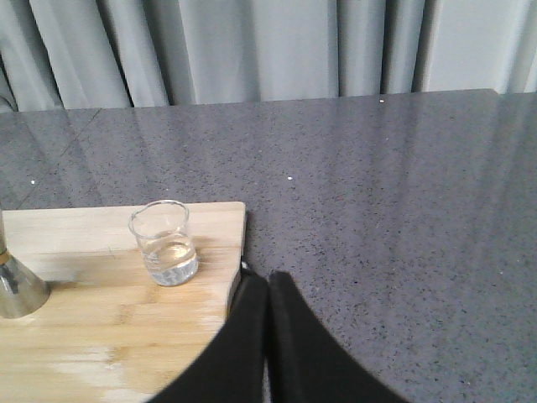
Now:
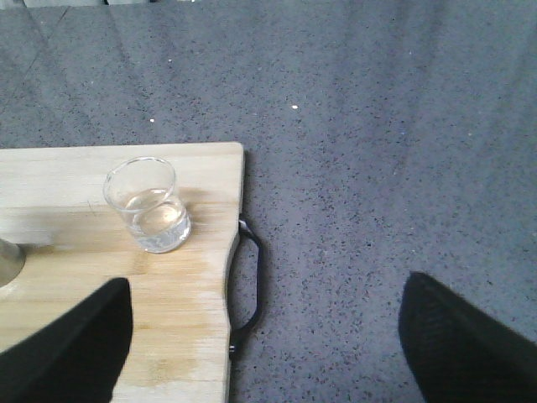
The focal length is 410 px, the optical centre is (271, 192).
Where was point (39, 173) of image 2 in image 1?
[67, 227]
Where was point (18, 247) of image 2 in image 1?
[46, 283]
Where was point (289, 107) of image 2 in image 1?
[285, 178]
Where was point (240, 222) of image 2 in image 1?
[242, 262]
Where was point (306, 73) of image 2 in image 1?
[300, 154]
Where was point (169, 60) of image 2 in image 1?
[184, 146]
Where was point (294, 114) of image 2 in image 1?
[289, 183]
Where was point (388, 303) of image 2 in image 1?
[374, 329]
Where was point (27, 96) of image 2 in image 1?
[60, 173]
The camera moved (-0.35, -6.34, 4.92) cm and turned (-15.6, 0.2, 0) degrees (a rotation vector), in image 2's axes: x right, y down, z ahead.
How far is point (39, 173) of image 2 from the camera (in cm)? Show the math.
Same point in image 1: (67, 227)
Lens distortion: small
With the camera's turn undone = (67, 227) rotated by (15.6, -0.2, 0) degrees = (62, 114)
Disparity in y = 114 − 173 = -59 px
Pixels from centre = 114 − 192 = -78 px
Depth = (focal length × move down − pixels from centre × move ahead) ÷ disparity = (410 × (-6.34) − (-78) × 4.92) ÷ (-59) = (-2599.4 − (-383.76)) ÷ (-59) = -2215.64 ÷ (-59) = 37.6 cm
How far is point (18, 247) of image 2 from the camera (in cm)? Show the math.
Same point in image 1: (46, 283)
Lens distortion: small
With the camera's turn undone = (46, 283) rotated by (15.6, -0.2, 0) degrees = (49, 170)
Disparity in y = 170 − 247 = -77 px
Pixels from centre = 170 − 192 = -22 px
Depth = (focal length × move down − pixels from centre × move ahead) ÷ disparity = (410 × (-6.34) − (-22) × 4.92) ÷ (-77) = (-2599.4 − (-108.24)) ÷ (-77) = -2491.16 ÷ (-77) = 32.4 cm
